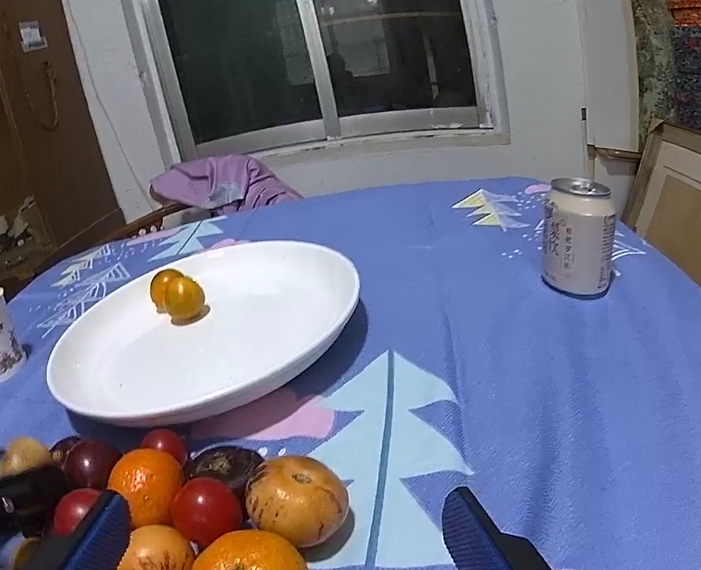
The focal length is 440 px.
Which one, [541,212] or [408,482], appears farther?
[541,212]

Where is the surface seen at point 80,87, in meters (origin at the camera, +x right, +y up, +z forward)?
(-0.895, 0.760, 1.225)

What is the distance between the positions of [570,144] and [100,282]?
1449 millimetres

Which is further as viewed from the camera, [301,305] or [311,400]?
[301,305]

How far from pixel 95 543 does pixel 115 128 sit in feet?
5.299

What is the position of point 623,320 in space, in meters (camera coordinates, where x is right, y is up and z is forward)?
(0.218, -0.016, 0.299)

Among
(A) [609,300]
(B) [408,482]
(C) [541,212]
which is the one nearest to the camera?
(B) [408,482]

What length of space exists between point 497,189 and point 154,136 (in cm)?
122.7

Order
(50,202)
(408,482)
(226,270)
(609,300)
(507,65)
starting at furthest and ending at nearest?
(507,65) → (50,202) → (226,270) → (609,300) → (408,482)

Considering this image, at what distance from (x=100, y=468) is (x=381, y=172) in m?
1.351

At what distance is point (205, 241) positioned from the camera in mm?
586

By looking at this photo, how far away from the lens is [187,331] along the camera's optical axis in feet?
1.163

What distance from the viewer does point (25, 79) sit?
94.2cm

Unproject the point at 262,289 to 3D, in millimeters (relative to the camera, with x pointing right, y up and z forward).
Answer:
(-81, -4, 400)

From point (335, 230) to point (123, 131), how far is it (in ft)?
4.021

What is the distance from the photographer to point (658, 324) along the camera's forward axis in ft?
0.931

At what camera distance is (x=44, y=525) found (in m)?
0.145

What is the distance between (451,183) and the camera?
2.149ft

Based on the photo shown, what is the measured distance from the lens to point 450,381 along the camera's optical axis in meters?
0.264

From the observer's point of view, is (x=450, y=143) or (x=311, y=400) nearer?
(x=311, y=400)

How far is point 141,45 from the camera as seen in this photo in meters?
1.264

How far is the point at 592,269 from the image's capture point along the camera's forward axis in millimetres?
326

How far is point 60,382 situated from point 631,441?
378 millimetres
